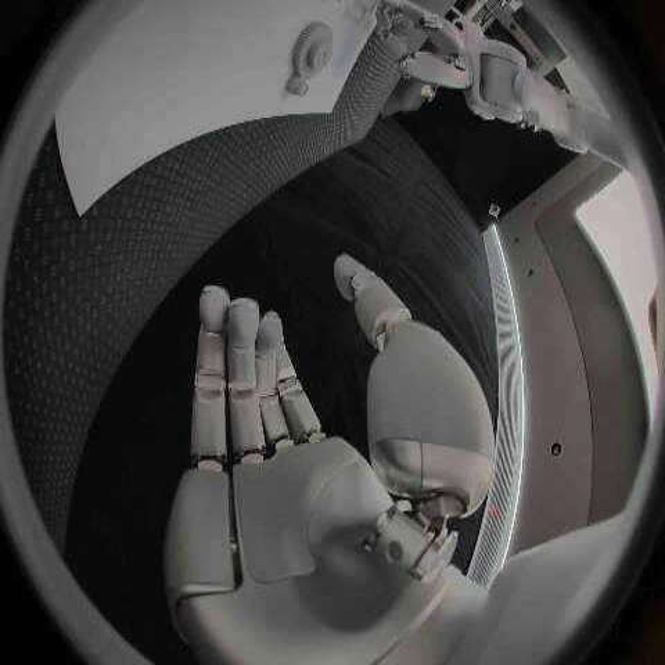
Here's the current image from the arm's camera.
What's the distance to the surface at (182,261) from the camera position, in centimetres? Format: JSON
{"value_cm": 18.9}

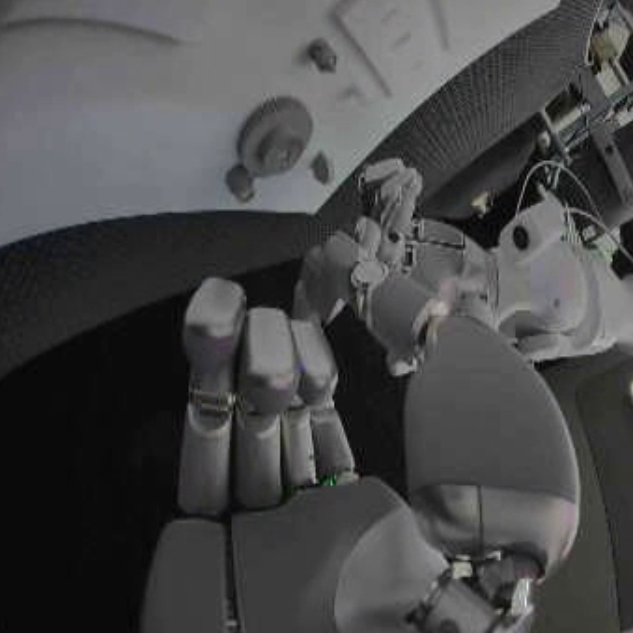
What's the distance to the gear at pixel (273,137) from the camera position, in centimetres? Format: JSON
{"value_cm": 16.3}

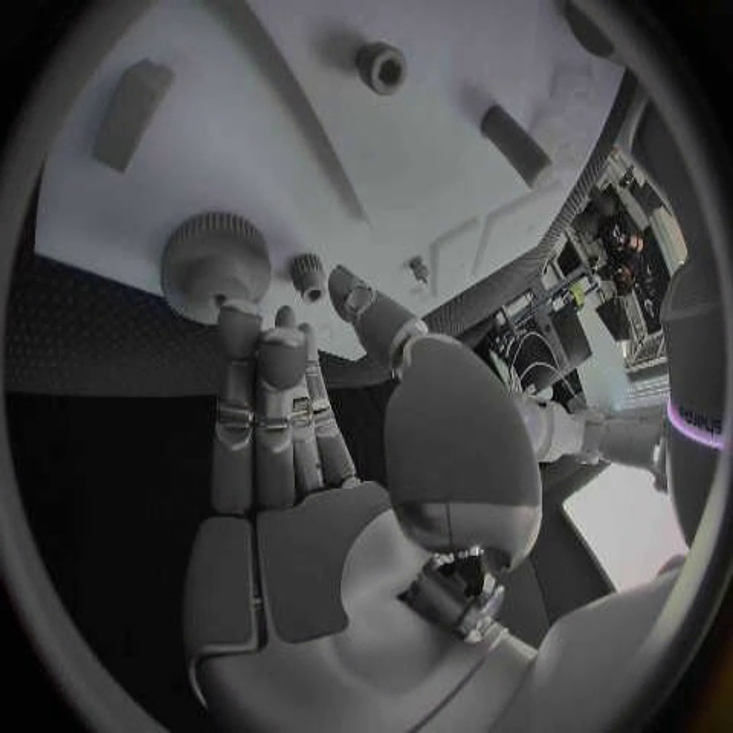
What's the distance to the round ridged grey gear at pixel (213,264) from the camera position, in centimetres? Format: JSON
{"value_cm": 7.4}

